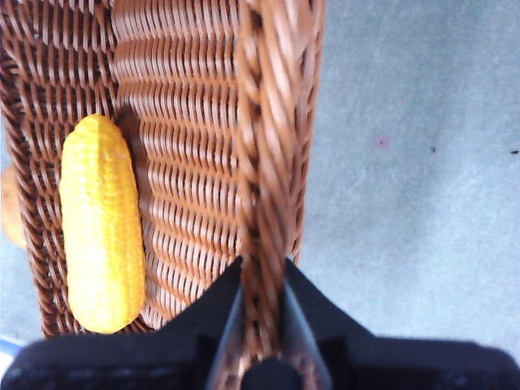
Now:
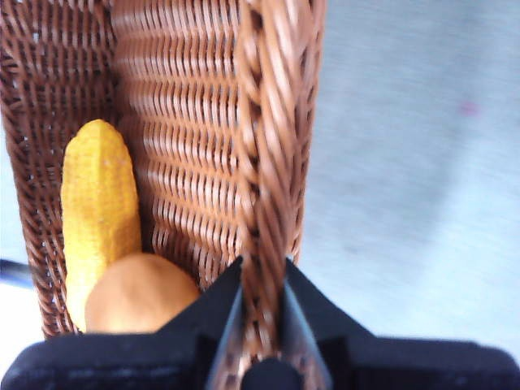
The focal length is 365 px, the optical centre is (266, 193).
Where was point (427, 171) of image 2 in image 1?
[354, 200]
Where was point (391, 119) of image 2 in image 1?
[315, 158]
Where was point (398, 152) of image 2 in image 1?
[326, 186]
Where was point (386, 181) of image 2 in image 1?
[320, 214]
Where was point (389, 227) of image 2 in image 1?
[330, 257]
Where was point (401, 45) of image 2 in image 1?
hidden
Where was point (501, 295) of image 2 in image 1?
[441, 310]
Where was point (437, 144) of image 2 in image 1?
[358, 175]
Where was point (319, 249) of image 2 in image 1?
hidden
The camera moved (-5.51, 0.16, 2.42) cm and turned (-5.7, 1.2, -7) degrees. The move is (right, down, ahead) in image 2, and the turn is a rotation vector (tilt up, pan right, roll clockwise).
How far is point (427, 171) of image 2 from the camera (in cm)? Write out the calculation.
In image 1: (354, 200)
Lens distortion: small
With the camera's turn undone = (354, 200) rotated by (5.7, -1.2, 7) degrees = (347, 174)
Parallax in x = 347 - 427 = -80 px
Pixels from centre = 347 - 266 = 81 px
Depth = (focal length * move right - pixels from centre * move ahead) / parallax = (365 * (-5.51) - 81 * 2.42) / (-80) = (-2011.15 - 196.02) / (-80) = -2207.17 / (-80) = 27.6 cm
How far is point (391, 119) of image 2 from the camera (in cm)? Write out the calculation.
In image 1: (315, 158)
Lens distortion: small
With the camera's turn undone = (315, 158) rotated by (5.7, -1.2, 7) degrees = (314, 127)
Parallax in x = 314 - 391 = -77 px
Pixels from centre = 314 - 266 = 48 px
Depth = (focal length * move right - pixels from centre * move ahead) / parallax = (365 * (-5.51) - 48 * 2.42) / (-77) = (-2011.15 - 116.16) / (-77) = -2127.31 / (-77) = 27.6 cm
